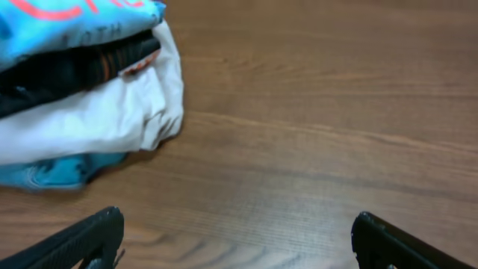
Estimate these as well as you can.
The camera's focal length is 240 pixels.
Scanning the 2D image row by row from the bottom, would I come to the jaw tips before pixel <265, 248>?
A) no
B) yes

A

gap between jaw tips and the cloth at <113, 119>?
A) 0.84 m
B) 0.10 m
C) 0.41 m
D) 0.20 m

D

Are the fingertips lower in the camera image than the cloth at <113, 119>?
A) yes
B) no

A

